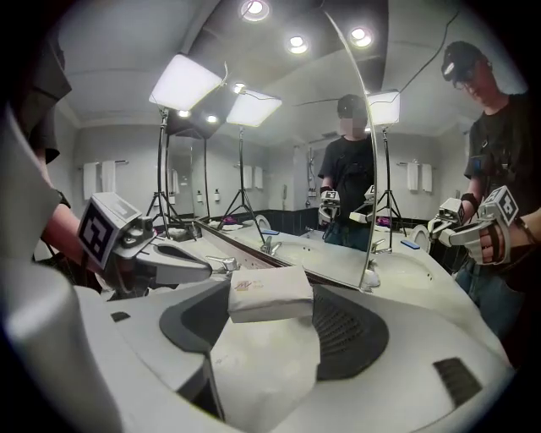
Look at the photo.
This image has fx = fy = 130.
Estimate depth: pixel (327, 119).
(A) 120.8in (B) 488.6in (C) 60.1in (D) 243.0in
(C)
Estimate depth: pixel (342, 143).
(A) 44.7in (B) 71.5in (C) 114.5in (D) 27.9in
(D)
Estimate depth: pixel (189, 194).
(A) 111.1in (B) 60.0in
(B)
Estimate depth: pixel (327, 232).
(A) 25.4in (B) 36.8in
(B)
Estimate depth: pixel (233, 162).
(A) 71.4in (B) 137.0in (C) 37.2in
(A)
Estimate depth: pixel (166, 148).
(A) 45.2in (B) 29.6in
(A)
